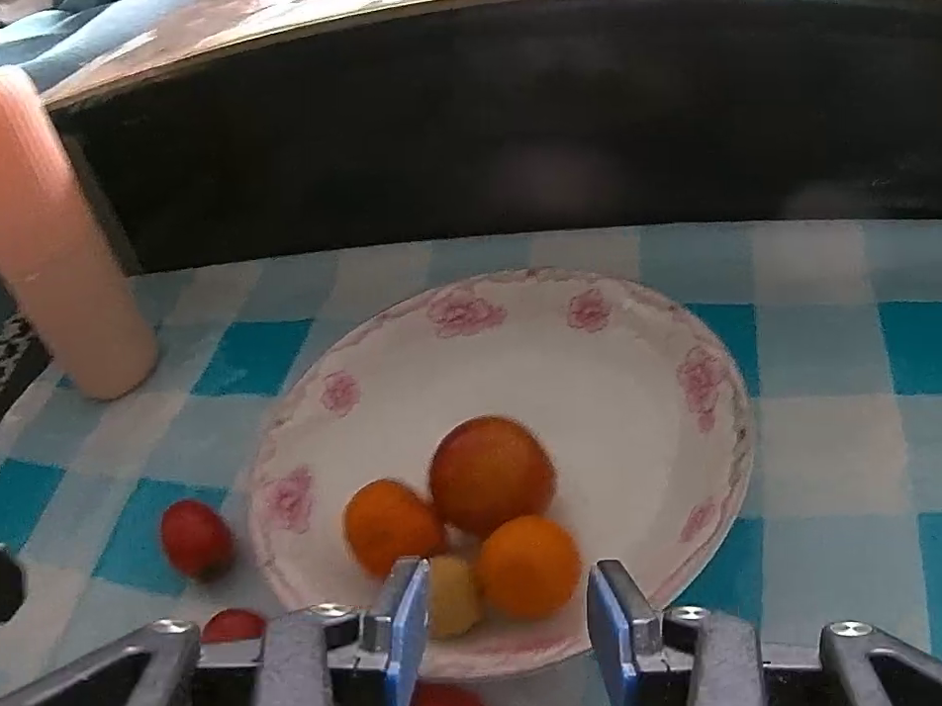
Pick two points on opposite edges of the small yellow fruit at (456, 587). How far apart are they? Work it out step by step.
Actual size ≈ 2.5 cm
Opposite edges: (456, 557), (456, 637)
Size in the image = 637 - 557 = 80 px
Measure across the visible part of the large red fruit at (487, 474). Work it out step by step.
Actual size ≈ 4.1 cm
Opposite edges: (432, 498), (545, 450)
Size in the image = sqrt((545 - 432)^2 + (498 - 450)^2) = 123 px
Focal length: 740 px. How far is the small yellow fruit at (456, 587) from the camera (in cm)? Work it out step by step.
Depth = focal length * actual size / size in the image = 740 * 2.5 / 80 = 23.1 cm
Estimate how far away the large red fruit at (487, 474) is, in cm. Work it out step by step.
Depth = focal length * actual size / size in the image = 740 * 4.1 / 123 = 24.7 cm
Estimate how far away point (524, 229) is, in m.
0.383
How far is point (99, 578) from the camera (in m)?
0.290
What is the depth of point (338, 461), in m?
0.293
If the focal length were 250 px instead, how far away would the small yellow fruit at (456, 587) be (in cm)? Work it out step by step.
Depth = focal length * actual size / size in the image = 250 * 2.5 / 80 = 7.8 cm
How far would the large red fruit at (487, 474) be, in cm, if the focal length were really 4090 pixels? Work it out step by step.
Depth = focal length * actual size / size in the image = 4090 * 4.1 / 123 = 136.3 cm
